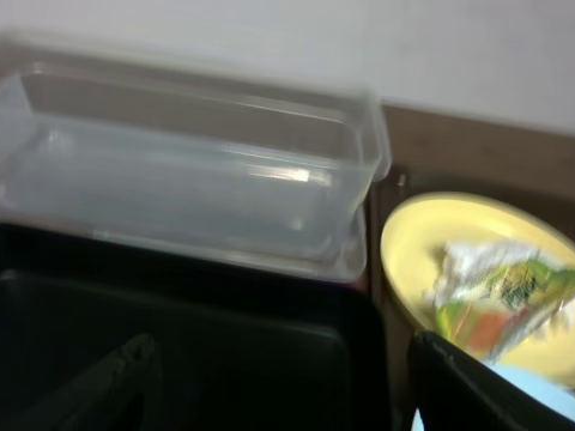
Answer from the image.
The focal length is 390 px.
Question: Check which of the spot at pixel (302, 206) and the spot at pixel (403, 168) is farther from the camera.
Answer: The spot at pixel (403, 168)

Question: Check which of the spot at pixel (416, 308) and the spot at pixel (344, 366) is farther from the camera.
Answer: The spot at pixel (416, 308)

Question: Check which of the spot at pixel (272, 344) and the spot at pixel (498, 404) is farther from the camera.
Answer: The spot at pixel (272, 344)

Question: What's the distance to the spot at pixel (95, 357) from the camera position? Round it. Say it as you would aloud.
Answer: Twenty-three centimetres

Question: Distance, the spot at pixel (272, 344) to the spot at pixel (416, 308)? Round it. Say it as you would aloud.
Answer: Eleven centimetres

